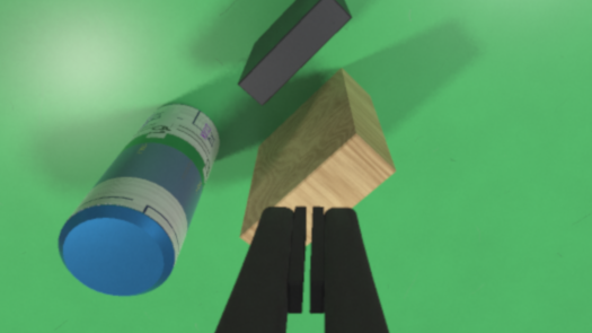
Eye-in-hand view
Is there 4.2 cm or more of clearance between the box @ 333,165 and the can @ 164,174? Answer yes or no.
No
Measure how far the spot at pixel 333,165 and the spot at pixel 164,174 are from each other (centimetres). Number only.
8.9
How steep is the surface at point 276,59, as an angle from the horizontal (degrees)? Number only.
0
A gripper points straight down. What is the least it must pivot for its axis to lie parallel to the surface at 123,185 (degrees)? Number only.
0
